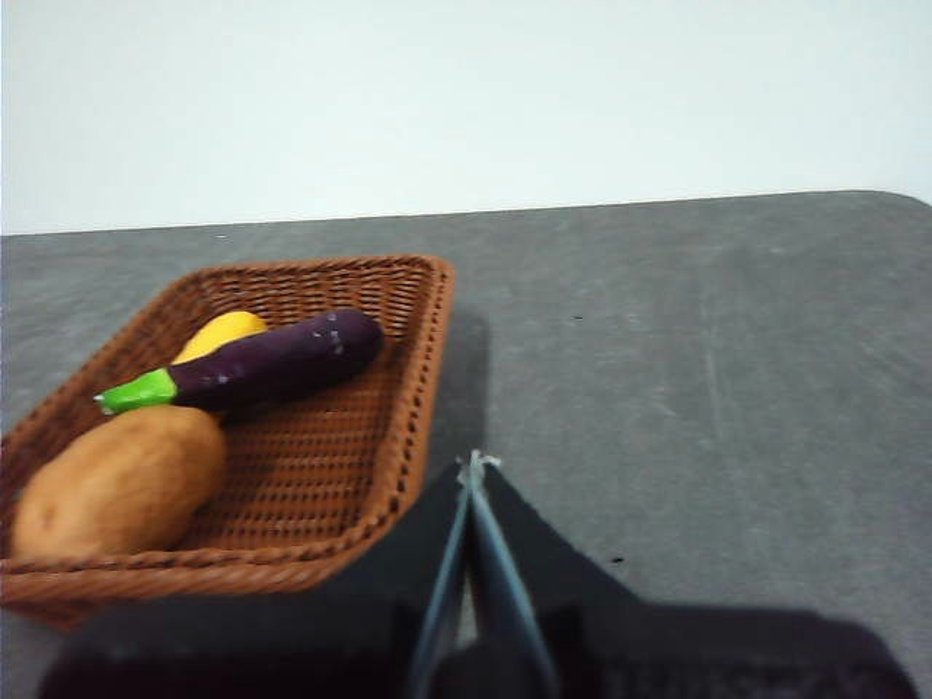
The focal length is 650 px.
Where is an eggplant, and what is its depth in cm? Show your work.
Pixel: (286, 363)
Opposite edges: (231, 342), (250, 402)
Size in the image = √((250 - 231)² + (402 - 342)²) = 63 px
True size ≈ 3.4 cm
Depth = focal length · true size / size in the image = 650 · 3.4 / 63 = 35.1 cm
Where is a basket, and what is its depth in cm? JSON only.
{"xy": [325, 466], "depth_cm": 35.0}
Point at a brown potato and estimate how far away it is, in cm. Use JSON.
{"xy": [127, 484], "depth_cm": 27.0}
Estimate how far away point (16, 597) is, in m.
0.22
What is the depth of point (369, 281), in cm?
46.8
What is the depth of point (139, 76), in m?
0.69
